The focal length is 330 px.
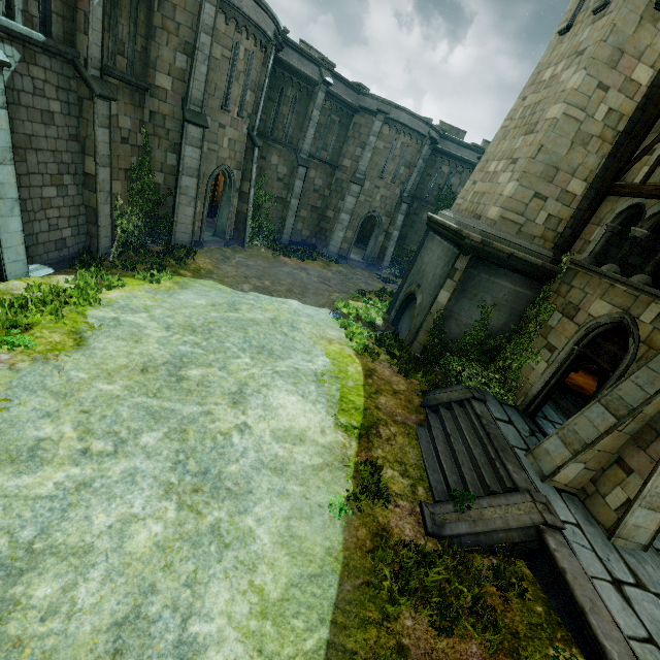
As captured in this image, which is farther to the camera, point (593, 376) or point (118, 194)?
point (593, 376)

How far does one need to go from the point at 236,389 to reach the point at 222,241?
1254 centimetres

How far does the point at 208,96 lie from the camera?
544 inches

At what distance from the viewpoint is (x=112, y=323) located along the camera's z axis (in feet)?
26.9

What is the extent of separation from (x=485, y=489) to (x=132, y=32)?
17.4 meters

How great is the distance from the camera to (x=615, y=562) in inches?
234

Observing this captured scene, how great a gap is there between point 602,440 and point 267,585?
6896 millimetres

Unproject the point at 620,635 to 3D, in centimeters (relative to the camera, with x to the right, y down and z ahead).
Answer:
(422, 444, 480)

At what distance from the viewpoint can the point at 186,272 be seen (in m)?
13.2

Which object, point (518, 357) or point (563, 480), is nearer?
point (563, 480)

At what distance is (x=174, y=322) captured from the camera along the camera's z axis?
30.2 ft

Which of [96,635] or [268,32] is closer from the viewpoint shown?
[96,635]

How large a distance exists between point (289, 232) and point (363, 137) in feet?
26.2

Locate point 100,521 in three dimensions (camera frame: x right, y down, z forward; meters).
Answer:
(-3.32, 2.77, 4.77)

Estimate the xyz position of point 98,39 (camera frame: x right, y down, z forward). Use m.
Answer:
(-6.61, -8.29, 9.42)

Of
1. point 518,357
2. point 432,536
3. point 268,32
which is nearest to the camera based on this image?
point 432,536

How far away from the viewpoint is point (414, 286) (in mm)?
13875

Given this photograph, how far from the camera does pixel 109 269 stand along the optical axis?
11.4 metres

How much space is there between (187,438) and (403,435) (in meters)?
5.33

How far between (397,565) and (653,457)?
205 inches

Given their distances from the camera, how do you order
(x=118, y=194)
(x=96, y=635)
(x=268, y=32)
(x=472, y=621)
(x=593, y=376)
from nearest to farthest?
(x=96, y=635)
(x=472, y=621)
(x=118, y=194)
(x=268, y=32)
(x=593, y=376)

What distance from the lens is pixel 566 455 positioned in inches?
279

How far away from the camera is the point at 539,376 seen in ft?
31.8
